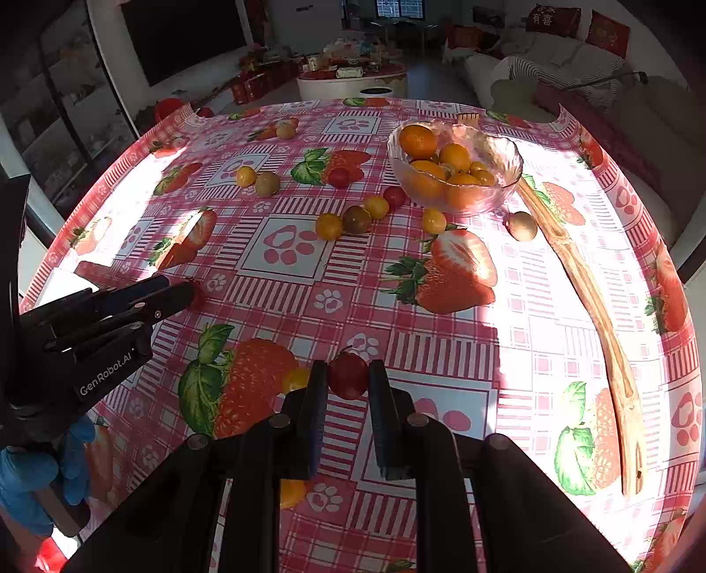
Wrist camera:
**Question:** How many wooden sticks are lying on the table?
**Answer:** One

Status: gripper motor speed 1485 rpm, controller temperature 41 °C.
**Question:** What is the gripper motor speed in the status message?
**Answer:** 1485 rpm

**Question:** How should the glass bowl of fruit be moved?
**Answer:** Gently, keeping it level

**Question:** Depth to point (269, 247), please. Report lengths in cm. Don't use digits.
**Answer:** twenty-two centimetres

**Question:** Now determine: the red cherry tomato at pixel (348, 376) or the brown round fruit at pixel (522, 226), which is farther from the camera?
**Answer:** the brown round fruit

**Question:** Based on this photo, what's the distance between the red cherry tomato at pixel (348, 376) and the brown round fruit at pixel (522, 226) in cm? Don't use digits.
**Answer:** eighteen centimetres

**Question:** distance from camera to point (257, 194) in cm? Don't use digits.
**Answer:** twenty-six centimetres

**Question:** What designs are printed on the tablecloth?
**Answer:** It has strawberries, paw prints, stripes and checks printed on it.

